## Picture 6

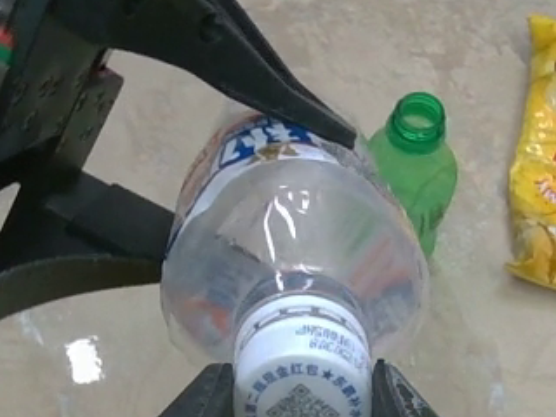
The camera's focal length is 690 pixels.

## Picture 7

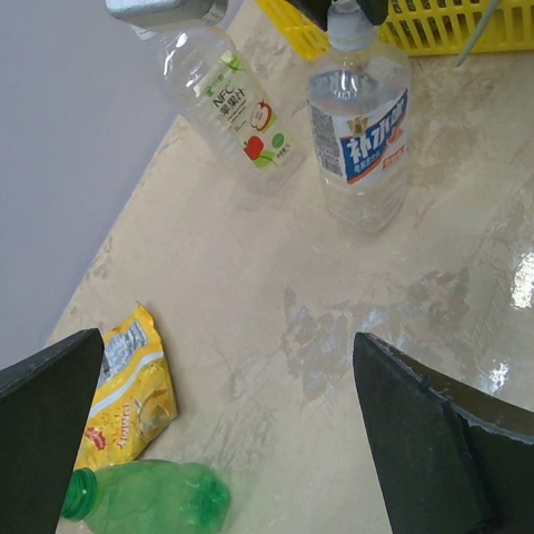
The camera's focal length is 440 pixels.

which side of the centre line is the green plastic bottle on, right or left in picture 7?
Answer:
left
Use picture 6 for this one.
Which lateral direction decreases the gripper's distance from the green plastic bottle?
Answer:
right
